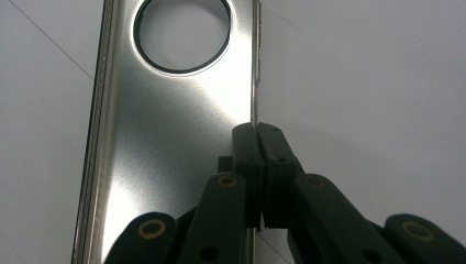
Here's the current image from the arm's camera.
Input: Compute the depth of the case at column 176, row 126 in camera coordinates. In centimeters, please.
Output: 10.1 centimeters
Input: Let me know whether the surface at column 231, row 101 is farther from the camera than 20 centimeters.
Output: No
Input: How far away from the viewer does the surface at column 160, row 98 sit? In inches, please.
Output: 4.1 inches
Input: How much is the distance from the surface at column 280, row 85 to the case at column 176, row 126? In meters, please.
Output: 0.061 meters
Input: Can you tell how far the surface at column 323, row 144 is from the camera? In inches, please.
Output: 4.7 inches
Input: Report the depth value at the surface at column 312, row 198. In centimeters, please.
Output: 6.3 centimeters
